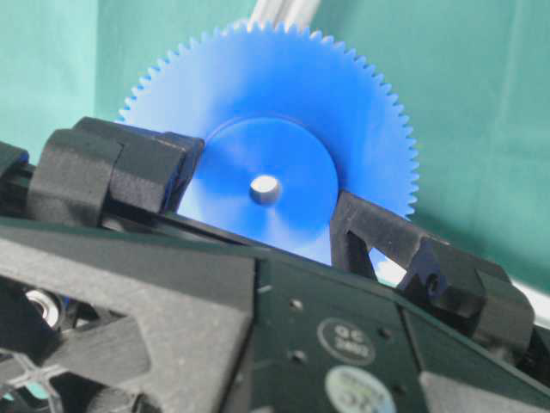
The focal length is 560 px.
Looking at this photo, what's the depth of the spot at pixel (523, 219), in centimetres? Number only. 34.4
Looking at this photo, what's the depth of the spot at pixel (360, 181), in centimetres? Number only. 18.0
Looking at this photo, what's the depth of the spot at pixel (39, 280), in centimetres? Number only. 9.4
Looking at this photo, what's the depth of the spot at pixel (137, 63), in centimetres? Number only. 32.4
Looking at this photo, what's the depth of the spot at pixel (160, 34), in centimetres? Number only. 31.9
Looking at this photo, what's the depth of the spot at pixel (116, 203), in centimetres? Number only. 12.3
